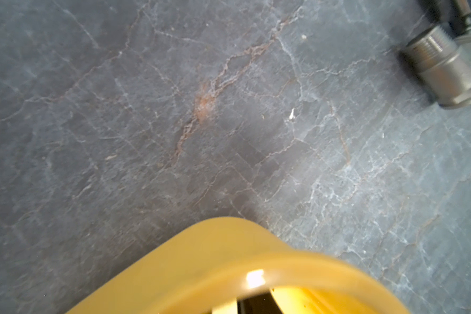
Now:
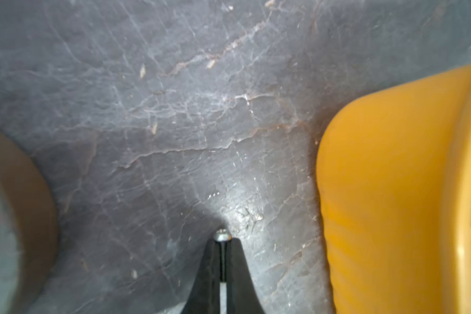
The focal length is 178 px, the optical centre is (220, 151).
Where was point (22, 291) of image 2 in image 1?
out of view
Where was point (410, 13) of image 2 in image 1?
[152, 137]
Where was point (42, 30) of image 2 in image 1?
out of view
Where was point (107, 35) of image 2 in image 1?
out of view
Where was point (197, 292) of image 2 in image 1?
on the gripper
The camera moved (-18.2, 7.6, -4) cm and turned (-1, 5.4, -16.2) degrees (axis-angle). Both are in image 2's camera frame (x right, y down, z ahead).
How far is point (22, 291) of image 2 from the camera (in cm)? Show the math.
In image 1: out of view, so can't triangulate
Depth ≈ 6.2 cm
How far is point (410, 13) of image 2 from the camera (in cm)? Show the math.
In image 1: (152, 137)
Lens distortion: small, but non-square pixels can throw off triangulation
Depth ≈ 13.1 cm
